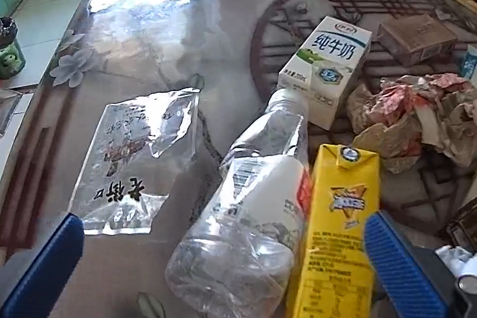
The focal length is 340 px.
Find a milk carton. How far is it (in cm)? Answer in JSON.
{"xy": [320, 70], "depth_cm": 26.8}
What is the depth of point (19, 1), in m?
2.239
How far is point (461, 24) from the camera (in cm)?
38.6
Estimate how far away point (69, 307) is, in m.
0.186
